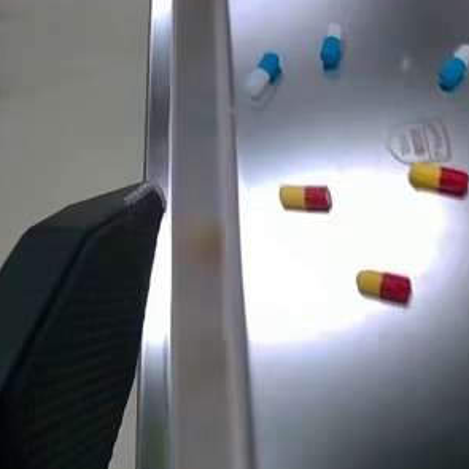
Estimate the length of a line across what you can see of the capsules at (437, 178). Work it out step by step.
Actual size ~ 2.2 cm
Endpoints: (408, 173), (467, 185)
Apparent size = sqrt((467 - 408)**2 + (185 - 173)**2) = 60 px
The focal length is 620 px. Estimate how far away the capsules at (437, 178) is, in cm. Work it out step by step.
Depth = focal length * actual size / apparent size = 620 * 2.2 / 60 = 22.7 cm
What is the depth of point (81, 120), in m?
0.274
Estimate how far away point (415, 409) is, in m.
0.200
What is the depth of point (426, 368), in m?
0.206
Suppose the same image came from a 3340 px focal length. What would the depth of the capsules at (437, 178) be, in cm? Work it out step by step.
Depth = focal length * actual size / apparent size = 3340 * 2.2 / 60 = 122.5 cm
